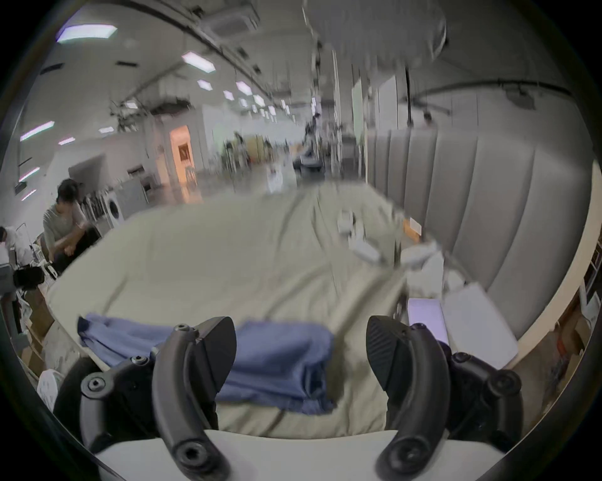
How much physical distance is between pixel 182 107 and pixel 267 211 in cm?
776.7

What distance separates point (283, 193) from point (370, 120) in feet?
11.40

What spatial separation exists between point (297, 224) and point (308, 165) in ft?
11.92

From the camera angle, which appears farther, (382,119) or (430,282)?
(382,119)

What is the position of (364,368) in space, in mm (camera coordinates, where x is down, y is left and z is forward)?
(205, -102, 226)

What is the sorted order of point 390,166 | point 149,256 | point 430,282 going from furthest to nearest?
point 390,166
point 149,256
point 430,282

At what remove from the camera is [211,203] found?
1021mm

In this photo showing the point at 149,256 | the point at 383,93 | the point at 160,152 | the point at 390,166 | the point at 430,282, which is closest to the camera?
the point at 430,282

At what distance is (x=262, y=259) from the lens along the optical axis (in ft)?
1.63

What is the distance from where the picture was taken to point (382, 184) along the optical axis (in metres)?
0.85

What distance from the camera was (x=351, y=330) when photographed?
0.952ft

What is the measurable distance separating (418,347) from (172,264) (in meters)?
0.66

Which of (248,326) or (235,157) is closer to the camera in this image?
(248,326)

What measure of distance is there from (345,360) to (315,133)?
4480mm

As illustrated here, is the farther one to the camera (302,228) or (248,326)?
(302,228)

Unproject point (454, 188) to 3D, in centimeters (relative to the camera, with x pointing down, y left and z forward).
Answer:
(-14.4, -42.6, 35.9)

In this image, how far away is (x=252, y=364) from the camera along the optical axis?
0.713 ft

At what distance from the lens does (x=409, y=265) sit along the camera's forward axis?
40.7 centimetres

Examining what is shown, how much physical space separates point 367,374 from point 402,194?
677 millimetres

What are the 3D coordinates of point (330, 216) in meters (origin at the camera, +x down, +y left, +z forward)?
(-0.097, -0.118, 0.693)

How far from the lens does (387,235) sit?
0.54 metres

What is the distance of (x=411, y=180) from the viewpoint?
1.883ft

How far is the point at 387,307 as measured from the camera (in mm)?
316
